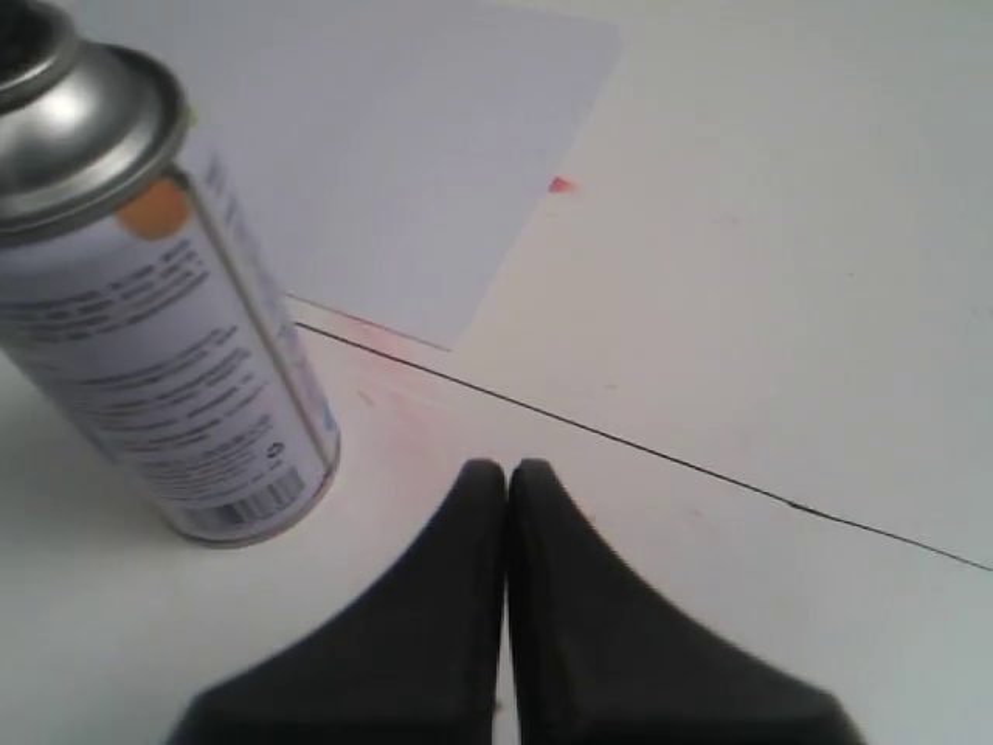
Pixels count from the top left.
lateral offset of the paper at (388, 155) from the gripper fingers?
Close to 4.6 cm left.

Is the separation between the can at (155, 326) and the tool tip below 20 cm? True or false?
True.

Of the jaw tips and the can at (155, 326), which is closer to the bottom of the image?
The jaw tips are closer to the bottom edge than the can at (155, 326).

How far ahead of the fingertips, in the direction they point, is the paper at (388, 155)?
25.2 cm or so.

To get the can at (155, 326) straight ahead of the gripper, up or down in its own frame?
It's up in the gripper's frame.

